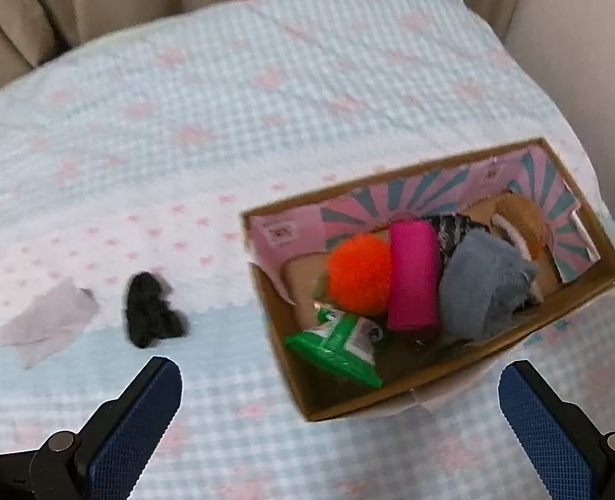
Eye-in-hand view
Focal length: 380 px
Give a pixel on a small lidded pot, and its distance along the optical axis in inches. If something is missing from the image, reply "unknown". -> unknown
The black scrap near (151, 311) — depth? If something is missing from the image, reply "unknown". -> 13.8 inches
